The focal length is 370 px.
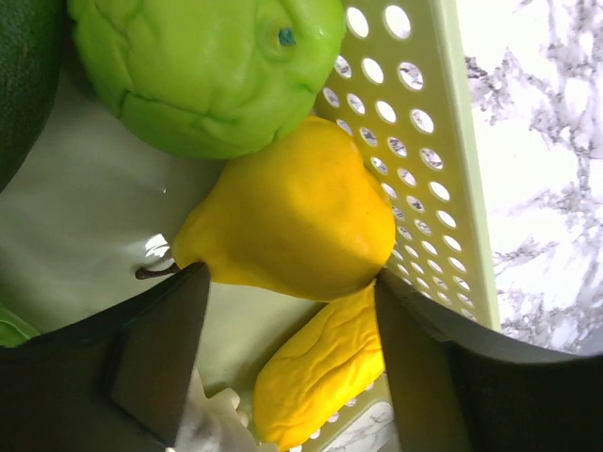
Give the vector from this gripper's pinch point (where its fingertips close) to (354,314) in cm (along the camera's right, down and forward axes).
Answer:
(3.4, 2.8, 5.3)

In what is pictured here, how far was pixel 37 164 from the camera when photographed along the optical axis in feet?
0.41

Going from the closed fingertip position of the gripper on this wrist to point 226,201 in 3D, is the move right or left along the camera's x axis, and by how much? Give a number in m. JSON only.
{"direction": "left", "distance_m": 0.021}

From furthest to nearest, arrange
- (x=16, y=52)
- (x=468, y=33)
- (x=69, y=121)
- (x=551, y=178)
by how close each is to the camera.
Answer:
(x=551, y=178) → (x=468, y=33) → (x=69, y=121) → (x=16, y=52)

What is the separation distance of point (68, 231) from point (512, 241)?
1.084 ft

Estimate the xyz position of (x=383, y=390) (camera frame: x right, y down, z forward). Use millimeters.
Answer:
(50, 101, 232)

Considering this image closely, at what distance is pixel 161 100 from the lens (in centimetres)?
8.1

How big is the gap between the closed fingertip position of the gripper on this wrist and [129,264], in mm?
69

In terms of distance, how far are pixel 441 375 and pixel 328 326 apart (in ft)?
0.44

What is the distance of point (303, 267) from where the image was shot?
12.5 cm

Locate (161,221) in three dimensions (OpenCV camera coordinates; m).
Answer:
(-0.060, -0.004, 0.156)

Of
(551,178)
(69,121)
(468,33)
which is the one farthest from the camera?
(551,178)

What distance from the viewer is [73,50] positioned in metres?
0.11

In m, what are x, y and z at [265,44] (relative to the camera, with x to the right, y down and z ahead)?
(-0.009, -0.041, 0.081)

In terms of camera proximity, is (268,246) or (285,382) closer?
(268,246)

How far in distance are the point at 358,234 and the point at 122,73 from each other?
80mm

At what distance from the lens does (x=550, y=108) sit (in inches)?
10.29

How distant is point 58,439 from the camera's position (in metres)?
0.07

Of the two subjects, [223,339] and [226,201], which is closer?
[226,201]

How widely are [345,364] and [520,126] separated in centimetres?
20.1

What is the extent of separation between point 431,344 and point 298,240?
0.06 m

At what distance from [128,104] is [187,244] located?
0.07 meters

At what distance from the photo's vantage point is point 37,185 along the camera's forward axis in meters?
0.13

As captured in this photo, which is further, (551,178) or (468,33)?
(551,178)

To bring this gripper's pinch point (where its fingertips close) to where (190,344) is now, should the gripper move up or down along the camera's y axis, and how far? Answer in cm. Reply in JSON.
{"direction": "down", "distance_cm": 2.1}

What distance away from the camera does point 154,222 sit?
15.4cm

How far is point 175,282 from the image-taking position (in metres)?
0.12
